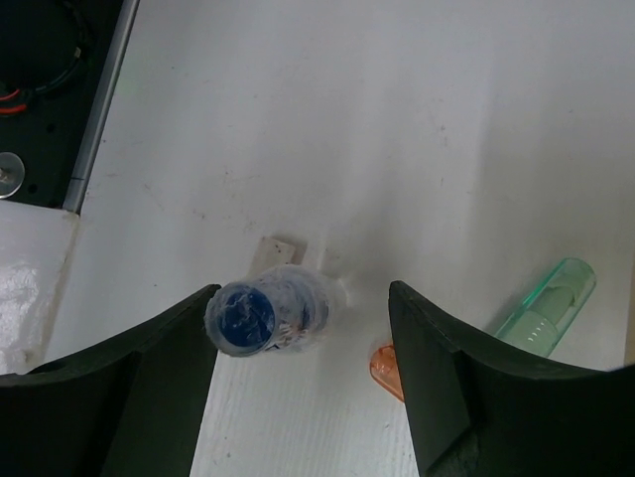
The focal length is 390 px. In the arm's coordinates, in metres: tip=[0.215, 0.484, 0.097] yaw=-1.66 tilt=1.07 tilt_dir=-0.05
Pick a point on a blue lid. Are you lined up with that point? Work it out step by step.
Blue lid: at (266, 316)
Going straight down, the gripper lands at: (305, 292)
Offset right in the image: about -0.002 m
Offset up in the image: about -0.009 m
Image right, in the arm's axes = (cos(yaw), sin(yaw)) = (cos(-1.66), sin(-1.66)) = (-0.089, -0.996)
Image up, in the arm's axes = (-sin(yaw), cos(yaw)) = (0.996, -0.089)
Move = offset right * image right + offset up * image up = -0.002 * (-0.089, -0.996) + (-0.009) * (0.996, -0.089) = (-0.009, 0.003) m
Goal = tip + move = (0.215, 0.484) + (-0.009, 0.003) = (0.206, 0.487) m
Length of the move = sqrt((-0.009)^2 + 0.003^2) = 0.009 m
Lined up (within 0.02 m)? 0.009 < 0.02, so yes
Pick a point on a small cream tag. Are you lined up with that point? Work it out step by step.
Small cream tag: at (276, 248)
Going straight down, the gripper lands at: (305, 292)
Offset right in the image: about -0.024 m
Offset up in the image: about 0.029 m
Image right, in the arm's axes = (cos(yaw), sin(yaw)) = (cos(-1.66), sin(-1.66)) = (-0.089, -0.996)
Image up, in the arm's axes = (-sin(yaw), cos(yaw)) = (0.996, -0.089)
Move = offset right * image right + offset up * image up = -0.024 * (-0.089, -0.996) + 0.029 * (0.996, -0.089) = (0.031, 0.021) m
Goal = tip + move = (0.215, 0.484) + (0.031, 0.021) = (0.246, 0.505) m
Length of the move = sqrt(0.031^2 + 0.021^2) = 0.037 m
Lined up (within 0.02 m)? 0.037 >= 0.02, so no
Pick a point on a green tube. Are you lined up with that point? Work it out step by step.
Green tube: at (551, 298)
Going straight down, the gripper lands at: (305, 292)
Offset right in the image: about 0.118 m
Offset up in the image: about -0.002 m
Image right, in the arm's axes = (cos(yaw), sin(yaw)) = (cos(-1.66), sin(-1.66)) = (-0.089, -0.996)
Image up, in the arm's axes = (-sin(yaw), cos(yaw)) = (0.996, -0.089)
Move = offset right * image right + offset up * image up = 0.118 * (-0.089, -0.996) + (-0.002) * (0.996, -0.089) = (-0.012, -0.117) m
Goal = tip + move = (0.215, 0.484) + (-0.012, -0.117) = (0.203, 0.367) m
Length of the move = sqrt((-0.012)^2 + (-0.117)^2) = 0.118 m
Lined up (within 0.02 m)? 0.118 >= 0.02, so no
